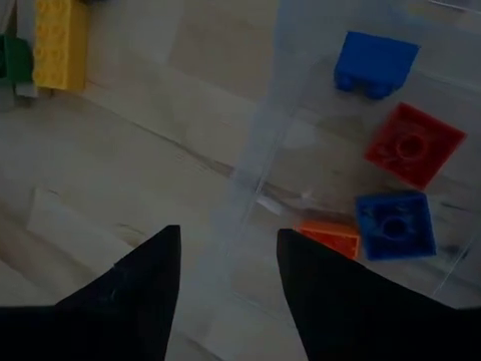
(1) Measured against the yellow brick seen at (62, 18), does the small orange block seen at (338, 236) sit left or right in the frame?
Solution: right
(2) Relative to where the yellow brick seen at (62, 18) is in the frame, is the small orange block seen at (338, 236) up or down?
Solution: down
